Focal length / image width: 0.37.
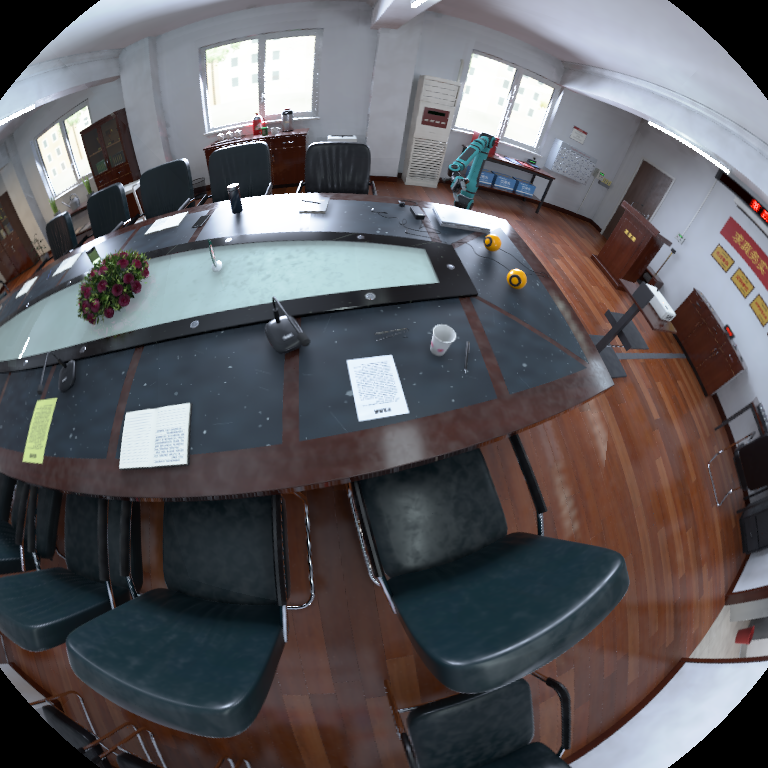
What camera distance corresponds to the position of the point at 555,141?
2959 millimetres

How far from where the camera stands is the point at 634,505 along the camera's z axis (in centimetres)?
147.4

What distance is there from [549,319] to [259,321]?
47.82 inches

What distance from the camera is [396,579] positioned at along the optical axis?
78.2cm

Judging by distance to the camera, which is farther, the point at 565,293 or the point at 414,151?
the point at 414,151

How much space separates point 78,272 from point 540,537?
2.904 m

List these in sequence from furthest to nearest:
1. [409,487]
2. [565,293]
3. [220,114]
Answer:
[220,114] → [565,293] → [409,487]

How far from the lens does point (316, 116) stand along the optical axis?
106.20 inches

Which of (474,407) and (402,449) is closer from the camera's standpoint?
(402,449)

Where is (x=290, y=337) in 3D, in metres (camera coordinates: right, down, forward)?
(-0.297, -0.148, 0.874)

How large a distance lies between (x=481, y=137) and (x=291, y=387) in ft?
7.145

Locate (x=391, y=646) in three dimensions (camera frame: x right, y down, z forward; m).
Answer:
(0.037, 1.300, 1.007)

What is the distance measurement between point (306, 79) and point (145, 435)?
609.6cm

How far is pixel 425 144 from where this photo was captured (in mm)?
3047

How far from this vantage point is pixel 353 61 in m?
1.978

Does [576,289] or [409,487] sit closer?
[409,487]

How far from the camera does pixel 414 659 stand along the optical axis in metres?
0.971

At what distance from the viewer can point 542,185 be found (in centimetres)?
380.4

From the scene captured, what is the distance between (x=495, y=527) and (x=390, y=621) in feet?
2.464

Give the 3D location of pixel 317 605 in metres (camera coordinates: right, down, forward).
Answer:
(-0.324, 1.081, 1.089)

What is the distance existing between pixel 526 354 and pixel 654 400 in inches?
98.03

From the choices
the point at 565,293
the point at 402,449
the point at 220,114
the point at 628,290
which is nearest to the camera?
the point at 402,449

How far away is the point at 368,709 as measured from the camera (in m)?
0.780
